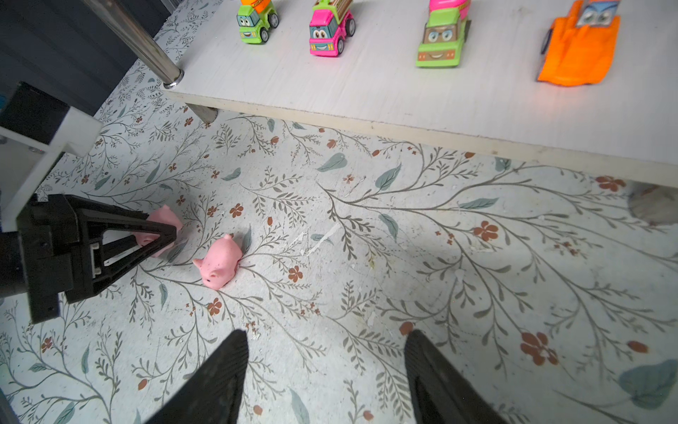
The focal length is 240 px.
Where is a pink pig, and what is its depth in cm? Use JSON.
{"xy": [217, 265], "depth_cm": 22.2}
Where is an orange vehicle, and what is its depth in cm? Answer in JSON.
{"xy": [580, 41], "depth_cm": 12.8}
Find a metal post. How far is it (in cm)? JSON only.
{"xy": [123, 28], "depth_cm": 24.4}
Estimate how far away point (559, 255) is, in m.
0.166
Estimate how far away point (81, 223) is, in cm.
17.9
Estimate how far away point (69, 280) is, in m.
0.174
